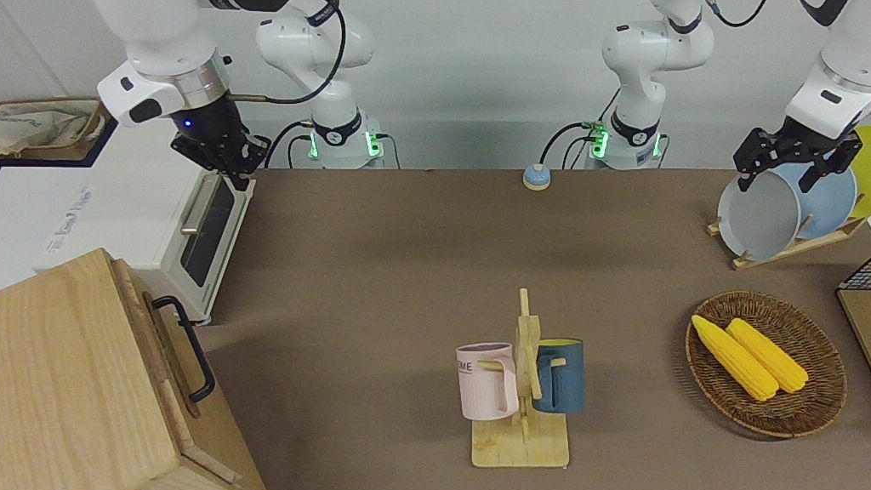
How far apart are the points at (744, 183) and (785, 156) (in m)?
0.071
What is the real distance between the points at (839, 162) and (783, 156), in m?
0.088
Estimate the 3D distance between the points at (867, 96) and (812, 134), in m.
0.076
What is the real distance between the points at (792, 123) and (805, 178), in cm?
13.5
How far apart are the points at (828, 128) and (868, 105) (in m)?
0.054
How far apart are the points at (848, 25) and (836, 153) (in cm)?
22.4
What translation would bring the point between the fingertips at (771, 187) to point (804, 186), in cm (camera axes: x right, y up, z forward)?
4.4, 0.0, -0.7
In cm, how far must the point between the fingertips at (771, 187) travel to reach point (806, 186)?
4.6
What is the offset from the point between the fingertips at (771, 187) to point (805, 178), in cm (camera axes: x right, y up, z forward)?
4.3, 1.2, -1.3
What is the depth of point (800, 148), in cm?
69.2
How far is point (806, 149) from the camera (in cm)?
69.3
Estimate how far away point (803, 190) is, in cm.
76.8
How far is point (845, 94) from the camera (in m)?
0.580
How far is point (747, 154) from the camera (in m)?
0.707
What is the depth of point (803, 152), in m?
0.698
